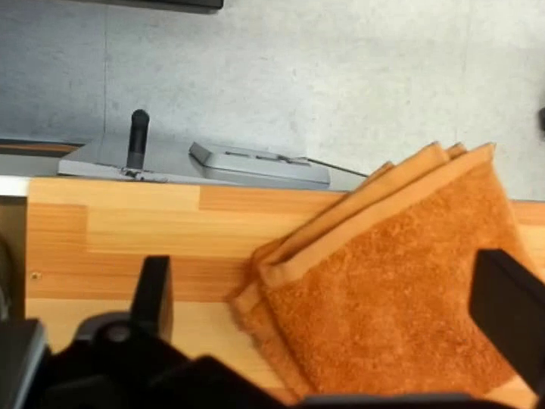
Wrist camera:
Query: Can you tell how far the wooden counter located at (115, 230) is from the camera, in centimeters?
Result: 33.9 centimeters
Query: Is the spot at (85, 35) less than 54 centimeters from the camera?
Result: no
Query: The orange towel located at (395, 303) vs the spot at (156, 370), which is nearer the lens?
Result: the spot at (156, 370)
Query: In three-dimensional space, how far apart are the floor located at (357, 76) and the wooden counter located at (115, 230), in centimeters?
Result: 73.3 centimeters
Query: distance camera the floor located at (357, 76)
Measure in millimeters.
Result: 987 millimeters
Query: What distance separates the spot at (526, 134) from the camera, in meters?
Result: 1.075 meters
